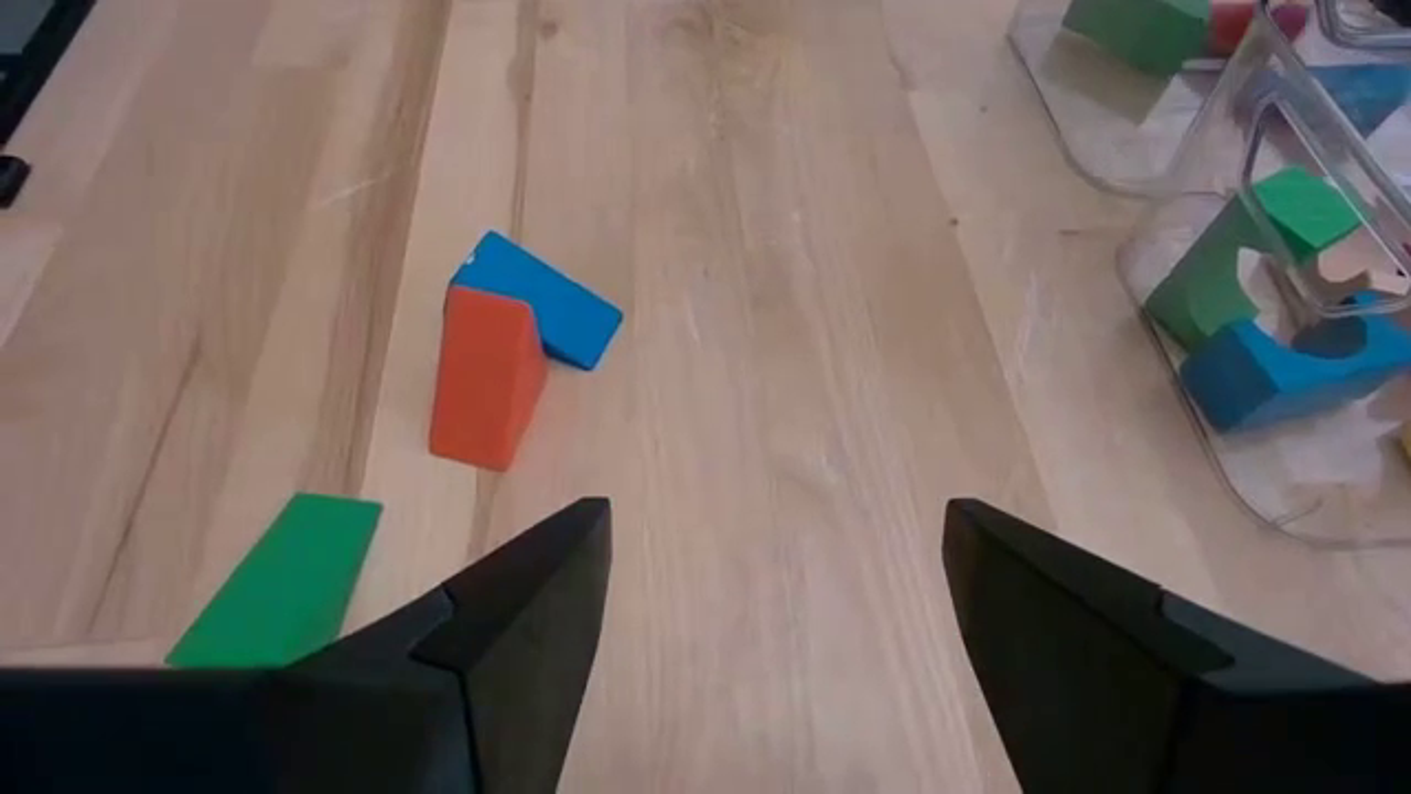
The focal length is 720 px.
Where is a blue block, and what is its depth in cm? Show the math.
Location: (501, 272)
Endpoints: (469, 259), (605, 346)
Size in the image = √((605 − 469)² + (346 − 259)²) = 161 px
Physical size ≈ 5.7 cm
Distance = focal length × physical size ÷ size in the image = 720 × 5.7 ÷ 161 = 25.5 cm
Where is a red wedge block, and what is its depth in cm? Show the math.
Location: (492, 371)
Endpoints: (480, 466), (501, 298)
Size in the image = √((501 − 480)² + (466 − 298)²) = 169 px
Physical size ≈ 5.7 cm
Distance = focal length × physical size ÷ size in the image = 720 × 5.7 ÷ 169 = 24.3 cm
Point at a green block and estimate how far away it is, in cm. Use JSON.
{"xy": [1162, 47], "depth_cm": 36.3}
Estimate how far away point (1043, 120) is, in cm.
35.1
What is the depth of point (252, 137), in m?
0.32
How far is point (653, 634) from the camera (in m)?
0.22
